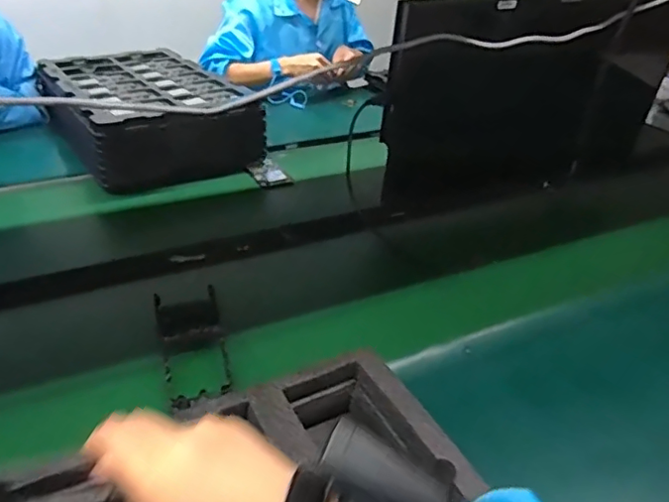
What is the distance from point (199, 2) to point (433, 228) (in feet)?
3.32

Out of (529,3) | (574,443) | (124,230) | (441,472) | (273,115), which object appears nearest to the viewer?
(441,472)

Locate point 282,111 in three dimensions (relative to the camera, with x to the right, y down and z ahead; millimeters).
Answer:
(-133, -356, 1420)

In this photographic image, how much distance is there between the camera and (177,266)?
772mm

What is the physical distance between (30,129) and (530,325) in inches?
44.33

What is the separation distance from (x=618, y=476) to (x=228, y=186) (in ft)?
2.48

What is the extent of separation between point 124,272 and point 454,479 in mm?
514

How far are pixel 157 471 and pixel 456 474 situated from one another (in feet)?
0.83

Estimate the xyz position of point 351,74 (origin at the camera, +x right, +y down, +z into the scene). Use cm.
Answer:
(4.4, -47.4, 151.2)

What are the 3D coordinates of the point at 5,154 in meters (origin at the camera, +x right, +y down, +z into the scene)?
(-0.712, -0.209, 1.162)

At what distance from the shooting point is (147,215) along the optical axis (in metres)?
1.01

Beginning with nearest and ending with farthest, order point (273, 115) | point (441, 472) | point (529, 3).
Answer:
point (441, 472)
point (529, 3)
point (273, 115)

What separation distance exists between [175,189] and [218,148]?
4.48 inches

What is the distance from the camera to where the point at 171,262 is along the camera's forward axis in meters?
0.78

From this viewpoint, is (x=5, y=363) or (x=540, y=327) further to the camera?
(x=540, y=327)

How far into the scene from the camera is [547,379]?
67.3 centimetres

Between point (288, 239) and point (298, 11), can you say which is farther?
point (298, 11)

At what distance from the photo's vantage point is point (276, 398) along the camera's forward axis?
1.632 ft

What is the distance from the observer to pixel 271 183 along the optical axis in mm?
1057

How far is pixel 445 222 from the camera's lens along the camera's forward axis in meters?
1.12

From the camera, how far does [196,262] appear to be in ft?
2.60

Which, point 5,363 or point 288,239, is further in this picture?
point 288,239

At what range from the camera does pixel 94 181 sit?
98.4 centimetres
